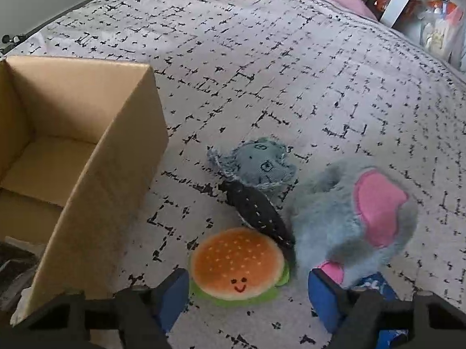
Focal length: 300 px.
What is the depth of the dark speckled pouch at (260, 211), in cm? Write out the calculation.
Real size ~ 2.0 cm
Opposite edges: (248, 224), (270, 202)
Size in the image = sqrt((270 - 248)**2 + (224 - 202)**2) = 31 px
Distance from the camera = focal length * real size / size in the image = 300 * 2.0 / 31 = 19.4 cm
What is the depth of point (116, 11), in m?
0.389
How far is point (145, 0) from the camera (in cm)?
41.6
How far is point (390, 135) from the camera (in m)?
0.315
